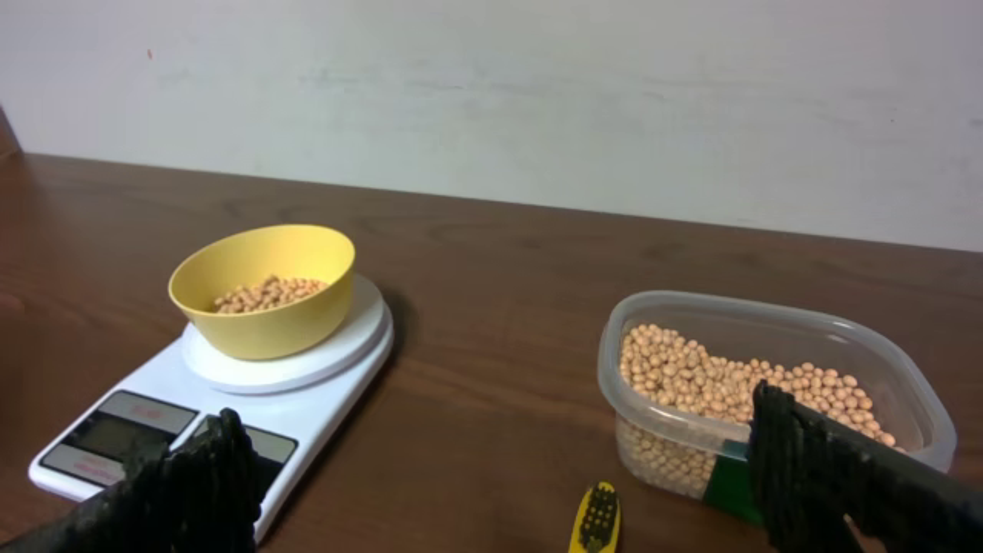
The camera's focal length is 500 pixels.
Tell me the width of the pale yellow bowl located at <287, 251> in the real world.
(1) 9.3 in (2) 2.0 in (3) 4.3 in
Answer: 3
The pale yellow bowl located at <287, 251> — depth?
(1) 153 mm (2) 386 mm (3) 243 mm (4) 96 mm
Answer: 2
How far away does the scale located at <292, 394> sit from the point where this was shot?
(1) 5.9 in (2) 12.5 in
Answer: 2
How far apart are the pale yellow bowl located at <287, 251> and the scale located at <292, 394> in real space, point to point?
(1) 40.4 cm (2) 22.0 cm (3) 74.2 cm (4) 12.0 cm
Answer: 4
